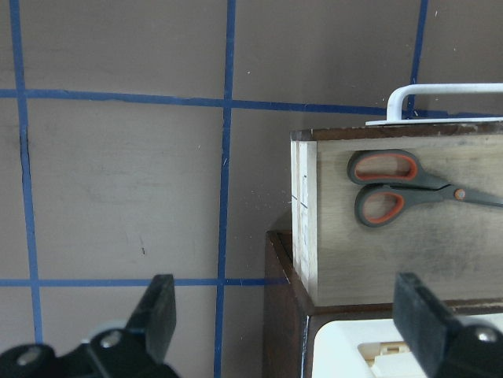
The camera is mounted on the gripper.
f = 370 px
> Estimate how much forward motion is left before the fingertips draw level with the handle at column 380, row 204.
About 214 millimeters, forward only.
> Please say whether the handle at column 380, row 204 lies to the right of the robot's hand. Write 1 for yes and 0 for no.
1
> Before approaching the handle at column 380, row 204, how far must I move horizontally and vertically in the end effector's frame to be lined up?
Move 107 millimeters right and 21 millimeters down.
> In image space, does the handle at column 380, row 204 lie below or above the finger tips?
In the image, the handle at column 380, row 204 is above the finger tips.
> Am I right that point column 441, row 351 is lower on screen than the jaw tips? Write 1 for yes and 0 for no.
1.
